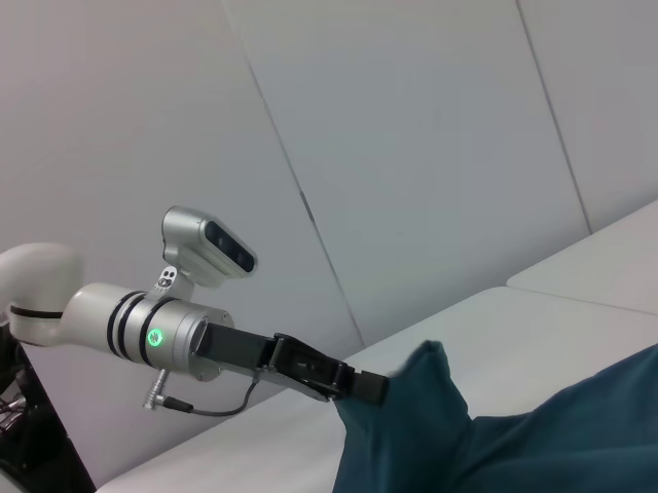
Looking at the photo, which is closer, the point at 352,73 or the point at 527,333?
the point at 527,333

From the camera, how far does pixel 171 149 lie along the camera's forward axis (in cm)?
85.1

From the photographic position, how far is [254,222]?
2.922ft

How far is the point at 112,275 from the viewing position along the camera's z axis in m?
0.856

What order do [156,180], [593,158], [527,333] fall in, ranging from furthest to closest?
[593,158]
[156,180]
[527,333]

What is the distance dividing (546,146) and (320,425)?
1.856ft

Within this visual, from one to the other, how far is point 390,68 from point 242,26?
0.215 m

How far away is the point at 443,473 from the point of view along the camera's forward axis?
46.8 centimetres

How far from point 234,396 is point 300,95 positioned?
44.4 centimetres

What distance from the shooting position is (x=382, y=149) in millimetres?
916

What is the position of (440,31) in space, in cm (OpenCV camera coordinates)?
(15.2, -31.6, 90.4)

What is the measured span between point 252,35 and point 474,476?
2.101ft

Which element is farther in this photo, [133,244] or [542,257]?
[542,257]

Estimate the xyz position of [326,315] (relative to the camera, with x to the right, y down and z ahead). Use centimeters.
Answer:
(-1.3, 9.8, 93.1)

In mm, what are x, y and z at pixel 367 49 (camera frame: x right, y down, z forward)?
(46, -285, 889)

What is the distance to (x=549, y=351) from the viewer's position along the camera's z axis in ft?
2.026

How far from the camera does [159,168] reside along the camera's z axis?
33.50 inches

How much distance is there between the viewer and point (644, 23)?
96.2 cm

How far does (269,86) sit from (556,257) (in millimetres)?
469

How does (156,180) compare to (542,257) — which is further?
(542,257)

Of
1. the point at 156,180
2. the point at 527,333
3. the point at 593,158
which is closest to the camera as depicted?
the point at 527,333

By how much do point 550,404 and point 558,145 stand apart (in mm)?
565

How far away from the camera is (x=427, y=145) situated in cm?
92.9
